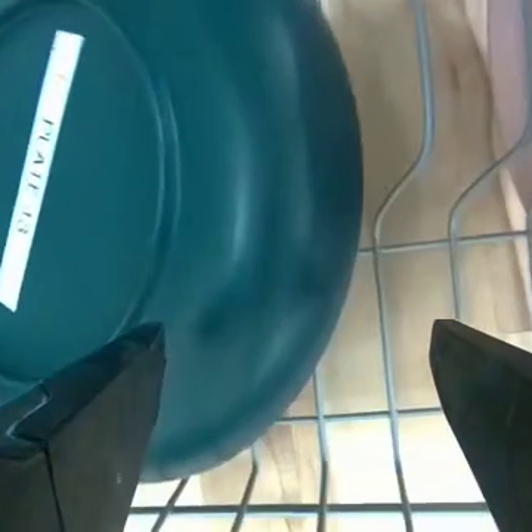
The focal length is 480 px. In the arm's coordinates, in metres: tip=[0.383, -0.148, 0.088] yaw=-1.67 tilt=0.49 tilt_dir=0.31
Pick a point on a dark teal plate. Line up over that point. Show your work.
Dark teal plate: at (178, 101)
Going straight down, the gripper lands at: (317, 341)
Offset right in the picture: about -0.032 m
Offset up in the picture: about 0.059 m
Picture right, in the arm's axes = (cos(yaw), sin(yaw)) = (cos(-1.67), sin(-1.67)) = (-0.099, -0.995)
Picture up, in the arm's axes = (-sin(yaw), cos(yaw)) = (0.995, -0.099)
Move = offset right * picture right + offset up * picture up = -0.032 * (-0.099, -0.995) + 0.059 * (0.995, -0.099) = (0.062, 0.026) m
New position = tip + move = (0.383, -0.148) + (0.062, 0.026) = (0.445, -0.122) m
Distance to move = sqrt(0.062^2 + 0.026^2) = 0.067 m
Lined up to begin with (within 0.02 m)? 0.067 >= 0.02, so no
